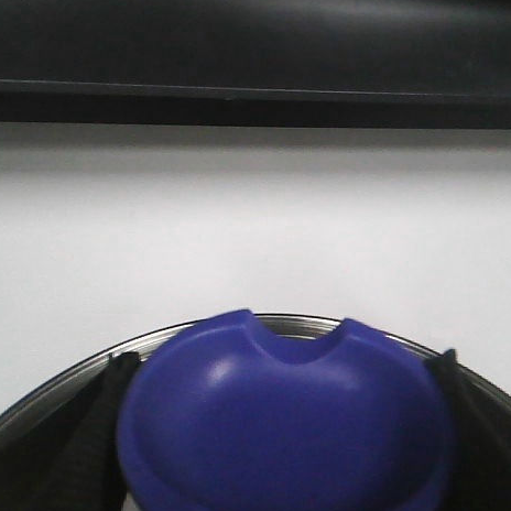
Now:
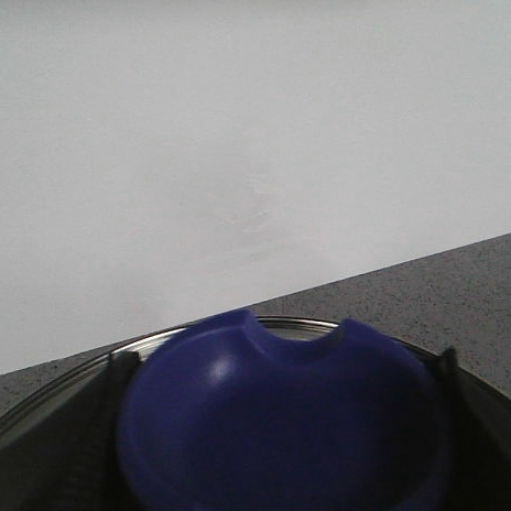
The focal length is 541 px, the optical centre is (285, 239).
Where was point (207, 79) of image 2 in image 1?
[411, 253]
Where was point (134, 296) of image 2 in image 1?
hidden
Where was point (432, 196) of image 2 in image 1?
out of view
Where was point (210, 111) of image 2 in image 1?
[409, 276]
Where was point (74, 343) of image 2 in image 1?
hidden
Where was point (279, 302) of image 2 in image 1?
hidden
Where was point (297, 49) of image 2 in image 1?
[481, 235]
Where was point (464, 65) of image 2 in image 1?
out of view
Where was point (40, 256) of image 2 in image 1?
hidden
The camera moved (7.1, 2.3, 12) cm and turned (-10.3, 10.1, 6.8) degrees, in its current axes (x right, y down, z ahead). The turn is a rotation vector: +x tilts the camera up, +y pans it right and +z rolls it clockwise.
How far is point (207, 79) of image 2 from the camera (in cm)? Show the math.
Same point in image 1: (411, 253)
Lens distortion: small
Corrected for the turn = (411, 253) rotated by (10.3, -10.1, -6.8) degrees = (309, 147)
Disparity in x = 309 - 207 = 102 px
Pixels from centre = 309 - 285 = 24 px
Depth = (focal length × move right - pixels from centre × move ahead) / disparity = (541 × 7.1 - 24 × 12) / 102 = (3841.1 - 288) / 102 = 3553.1 / 102 = 34.8 cm
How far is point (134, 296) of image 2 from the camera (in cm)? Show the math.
Same point in image 1: hidden, so can't triangulate
Depth by eye ≈ 39.9 cm
